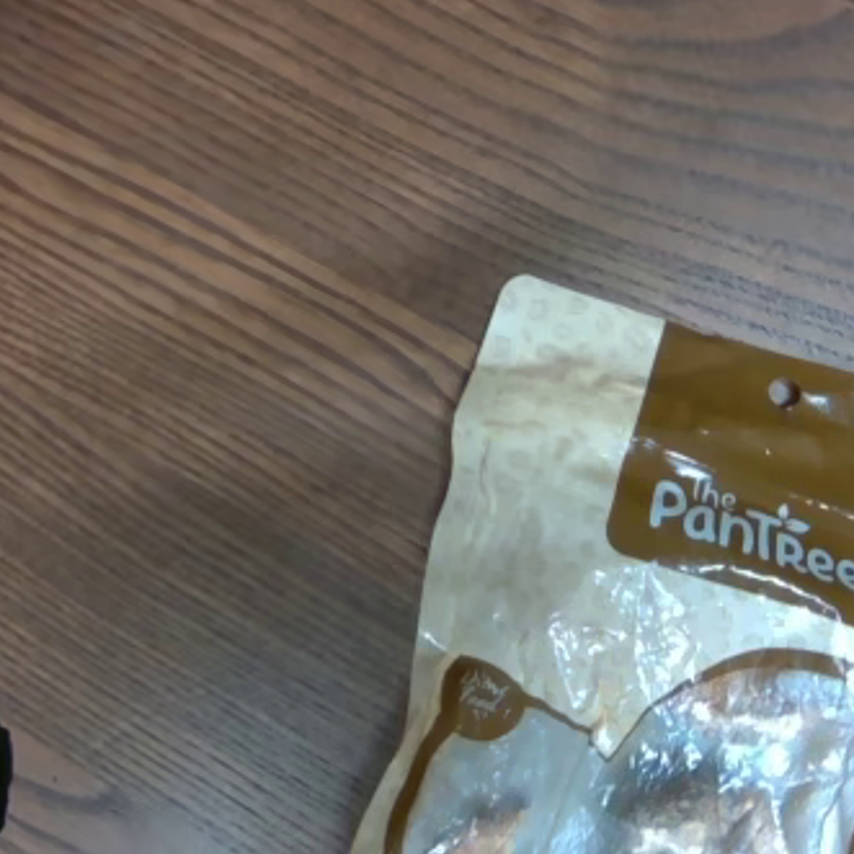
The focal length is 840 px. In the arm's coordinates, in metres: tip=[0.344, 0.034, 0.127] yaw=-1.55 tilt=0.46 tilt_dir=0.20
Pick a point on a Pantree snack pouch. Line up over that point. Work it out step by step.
Pantree snack pouch: pixel (752, 553)
Spot straight below the gripper: (472, 584)
Offset right in the image ≈ 0.066 m
Offset up in the image ≈ 0.012 m
Image right, in the arm's axes = (cos(yaw), sin(yaw)) = (cos(-1.55), sin(-1.55)) = (0.021, -1.000)
Image up, in the arm's axes = (-sin(yaw), cos(yaw)) = (1.000, 0.021)
Move = offset right × image right + offset up × image up = 0.066 × (0.021, -1.000) + 0.012 × (1.000, 0.021) = (0.013, -0.066) m
Goal = tip + move = (0.344, 0.034) + (0.013, -0.066) = (0.357, -0.032) m
Length of the move = √(0.013² + (-0.066)²) = 0.067 m
Lined up before the move (within 0.02 m)? 0.067 ≥ 0.02, so no
